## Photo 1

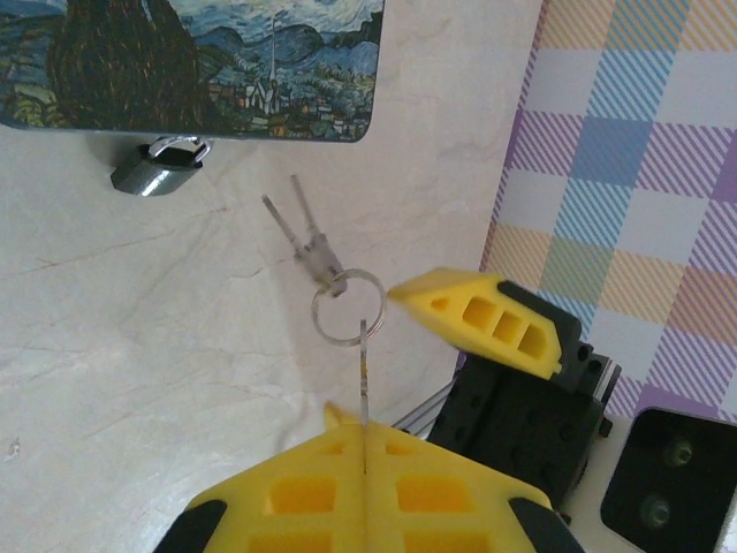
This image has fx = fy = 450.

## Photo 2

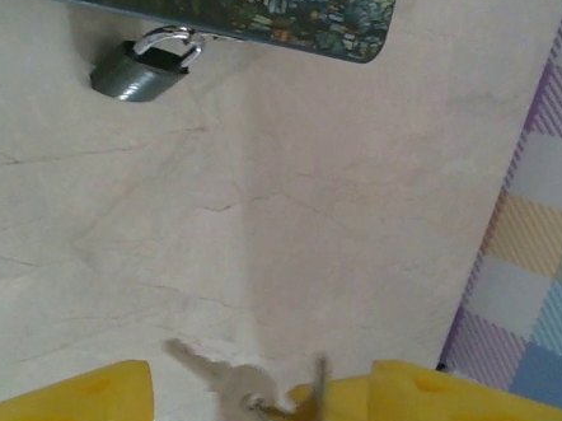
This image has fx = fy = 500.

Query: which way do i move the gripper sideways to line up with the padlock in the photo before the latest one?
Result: left
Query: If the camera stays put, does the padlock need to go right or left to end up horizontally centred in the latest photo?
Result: right
